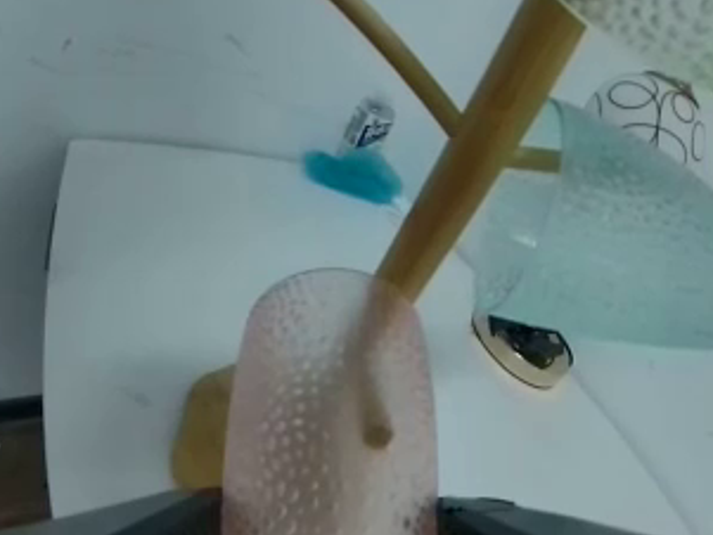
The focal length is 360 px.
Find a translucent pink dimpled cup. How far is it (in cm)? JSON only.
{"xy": [328, 517], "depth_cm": 7.2}
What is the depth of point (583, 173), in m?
0.08
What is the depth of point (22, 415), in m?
0.74
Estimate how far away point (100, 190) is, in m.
0.37
